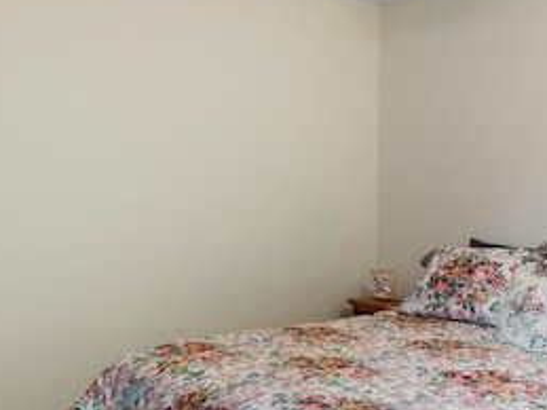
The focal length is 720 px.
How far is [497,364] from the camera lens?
269cm

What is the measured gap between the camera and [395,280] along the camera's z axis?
4524 millimetres

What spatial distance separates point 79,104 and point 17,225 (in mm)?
654

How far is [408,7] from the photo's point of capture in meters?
4.46

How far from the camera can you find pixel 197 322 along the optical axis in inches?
157

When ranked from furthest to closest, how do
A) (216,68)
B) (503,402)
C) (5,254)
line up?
1. (216,68)
2. (5,254)
3. (503,402)

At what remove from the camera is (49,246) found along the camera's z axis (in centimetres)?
349

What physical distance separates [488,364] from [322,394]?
30.3 inches

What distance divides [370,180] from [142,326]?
1766mm

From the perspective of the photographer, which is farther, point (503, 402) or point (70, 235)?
point (70, 235)

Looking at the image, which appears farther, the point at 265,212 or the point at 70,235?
the point at 265,212

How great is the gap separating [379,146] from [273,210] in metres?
0.90

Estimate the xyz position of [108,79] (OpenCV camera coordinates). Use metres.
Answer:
(-0.83, -0.64, 3.61)

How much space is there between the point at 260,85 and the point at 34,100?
1318 millimetres

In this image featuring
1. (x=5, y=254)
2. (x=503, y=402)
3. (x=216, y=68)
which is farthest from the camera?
(x=216, y=68)

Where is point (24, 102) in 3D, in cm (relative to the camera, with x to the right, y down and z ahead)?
(-118, -49, 338)

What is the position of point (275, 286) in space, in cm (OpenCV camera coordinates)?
(1, 47, 428)

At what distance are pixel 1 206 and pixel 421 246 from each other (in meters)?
2.41

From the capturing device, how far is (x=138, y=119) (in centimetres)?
371

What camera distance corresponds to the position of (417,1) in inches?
173

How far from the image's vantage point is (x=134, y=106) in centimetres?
370

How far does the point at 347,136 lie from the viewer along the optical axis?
4.56 metres
